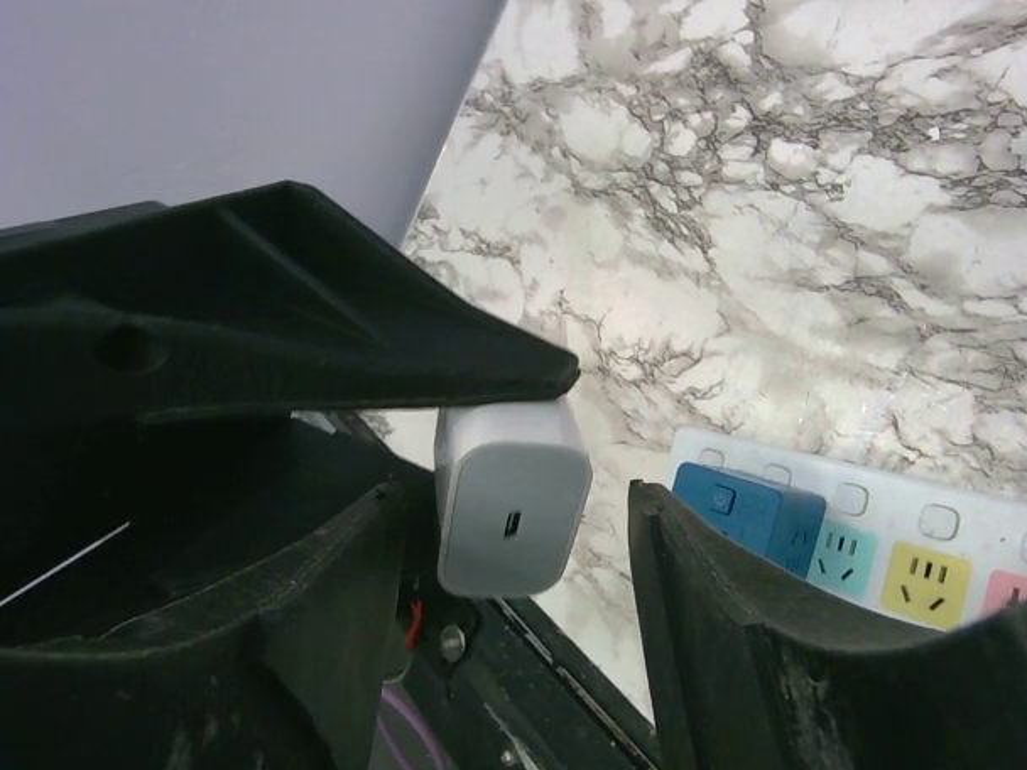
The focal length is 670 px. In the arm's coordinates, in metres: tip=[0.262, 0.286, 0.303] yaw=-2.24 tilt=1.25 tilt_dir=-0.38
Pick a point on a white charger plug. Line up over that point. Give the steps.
White charger plug: pixel (512, 460)
Where the gripper would land: (519, 496)
Error right in the image ≈ 0.018 m
Error up in the image ≈ 0.003 m
Image right, in the arm's axes = (cos(yaw), sin(yaw)) = (cos(-2.24), sin(-2.24)) = (-0.620, -0.784)
Image up, in the arm's axes = (-sin(yaw), cos(yaw)) = (0.784, -0.620)
Move = error right × image right + error up × image up = 0.018 × (-0.620, -0.784) + 0.003 × (0.784, -0.620) = (-0.009, -0.016) m
New position = tip + move = (0.262, 0.286) + (-0.009, -0.016) = (0.253, 0.270) m
Length of the move = √((-0.009)² + (-0.016)²) = 0.018 m
Lined up to begin with (within 0.02 m)? 0.018 < 0.02, so yes
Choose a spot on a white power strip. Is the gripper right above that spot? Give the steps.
White power strip: pixel (933, 556)
Where the gripper would land: (519, 496)
Error right in the image ≈ 0.029 m
Error up in the image ≈ -0.006 m
Image right, in the arm's axes = (cos(yaw), sin(yaw)) = (cos(-2.24), sin(-2.24)) = (-0.620, -0.784)
Image up, in the arm's axes = (-sin(yaw), cos(yaw)) = (0.784, -0.620)
Move = error right × image right + error up × image up = 0.029 × (-0.620, -0.784) + (-0.006) × (0.784, -0.620) = (-0.023, -0.019) m
New position = tip + move = (0.262, 0.286) + (-0.023, -0.019) = (0.239, 0.267) m
Length of the move = √((-0.023)² + (-0.019)²) = 0.030 m
Lined up (within 0.02 m)? 0.030 ≥ 0.02, so no
